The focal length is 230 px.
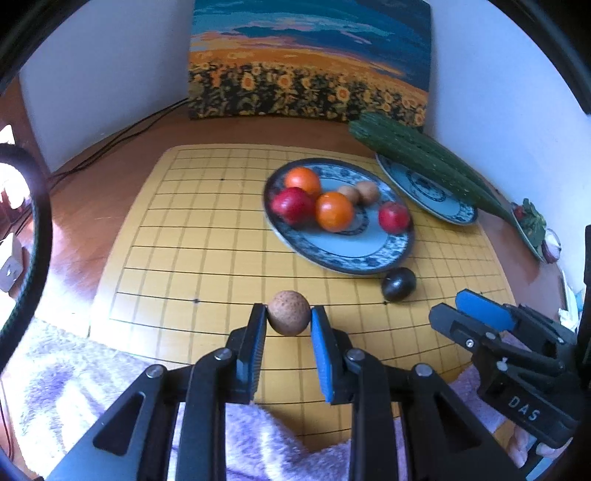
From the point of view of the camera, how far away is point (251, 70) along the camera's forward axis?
11.22 inches

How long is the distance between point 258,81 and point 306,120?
11.1 cm

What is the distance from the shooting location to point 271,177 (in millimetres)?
207

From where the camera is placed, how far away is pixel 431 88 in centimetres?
35.5

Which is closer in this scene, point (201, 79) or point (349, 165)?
point (349, 165)

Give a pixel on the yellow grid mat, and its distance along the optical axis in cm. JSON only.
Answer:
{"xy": [177, 237], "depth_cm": 17.5}

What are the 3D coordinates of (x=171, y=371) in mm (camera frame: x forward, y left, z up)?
(71, 44, -46)

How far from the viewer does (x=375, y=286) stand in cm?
17.0

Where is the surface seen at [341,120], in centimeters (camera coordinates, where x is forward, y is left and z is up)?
(36.5, -10.6, 24.7)

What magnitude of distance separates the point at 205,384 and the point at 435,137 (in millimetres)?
653

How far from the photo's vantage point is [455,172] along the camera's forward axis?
225mm

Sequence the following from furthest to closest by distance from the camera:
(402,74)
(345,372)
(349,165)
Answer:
(402,74) → (349,165) → (345,372)

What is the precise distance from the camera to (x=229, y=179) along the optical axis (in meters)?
0.223

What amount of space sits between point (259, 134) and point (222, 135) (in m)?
0.054

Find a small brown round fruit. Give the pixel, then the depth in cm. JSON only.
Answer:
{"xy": [288, 313], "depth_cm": 10.9}

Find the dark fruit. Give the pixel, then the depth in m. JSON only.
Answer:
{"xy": [399, 284], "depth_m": 0.148}

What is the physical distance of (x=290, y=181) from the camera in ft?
0.627

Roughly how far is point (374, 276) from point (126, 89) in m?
0.490

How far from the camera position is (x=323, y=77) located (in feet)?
1.016

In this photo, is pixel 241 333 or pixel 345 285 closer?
pixel 241 333
